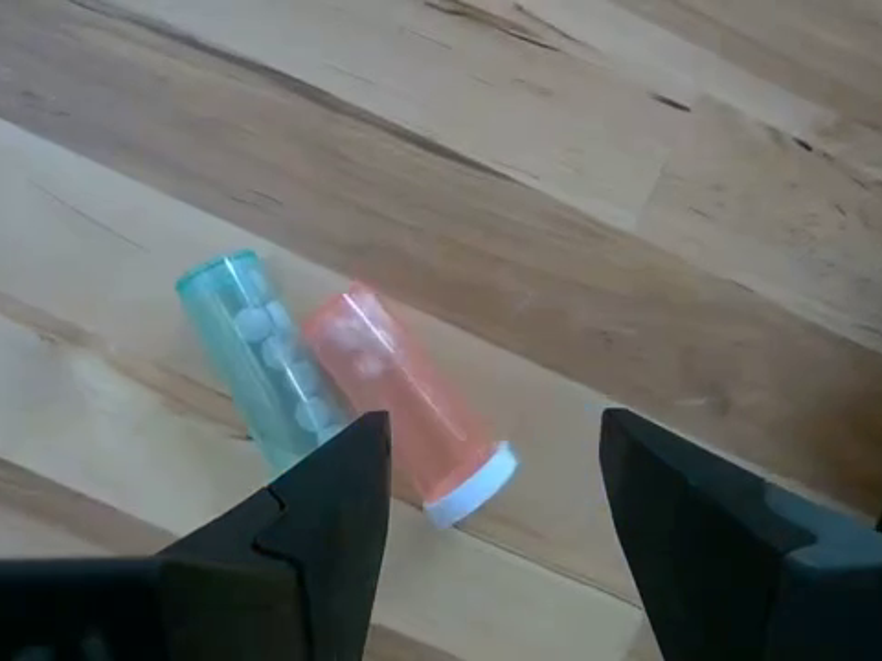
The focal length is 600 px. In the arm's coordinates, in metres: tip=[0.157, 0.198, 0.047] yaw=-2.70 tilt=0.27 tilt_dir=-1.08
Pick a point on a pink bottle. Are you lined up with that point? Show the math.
Pink bottle: at (386, 382)
Going straight down, the gripper lands at: (490, 379)
Error right in the picture ~ -0.029 m
Error up in the picture ~ 0.000 m
Picture right, in the arm's axes = (cos(yaw), sin(yaw)) = (cos(-2.70), sin(-2.70)) = (-0.904, -0.427)
Picture up, in the arm's axes = (-sin(yaw), cos(yaw)) = (0.427, -0.904)
Move = error right * picture right + error up * picture up = -0.029 * (-0.904, -0.427) + 0.000 * (0.427, -0.904) = (0.026, 0.012) m
Target = tip + move = (0.157, 0.198) + (0.026, 0.012) = (0.183, 0.210) m
Length of the move = sqrt(0.026**2 + 0.012**2) = 0.029 m
Lined up (within 0.02 m)? 0.029 >= 0.02, so no
